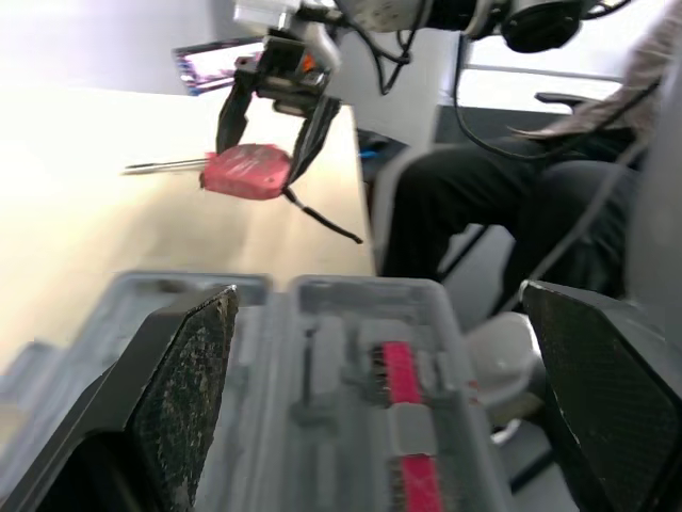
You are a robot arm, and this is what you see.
Need to know the nearer one: the point at <327, 450> or the point at <314, 133>. -> the point at <327, 450>
Does the gap between the lens and the point at <447, 305> exceed 0.6 m? (yes/no) -> no
Which is nearer to us in this shot, the point at <603, 393> or the point at <472, 480>? -> the point at <603, 393>
the camera and the point at <460, 484> less than 0.1 m apart? (yes/no) -> no
What's the camera's distance to the point at <208, 67>? Report lengths in m. -> around 0.89 m
how far between the point at <208, 67> and the point at <472, 480>
Report lengths in m. -> around 0.93 m
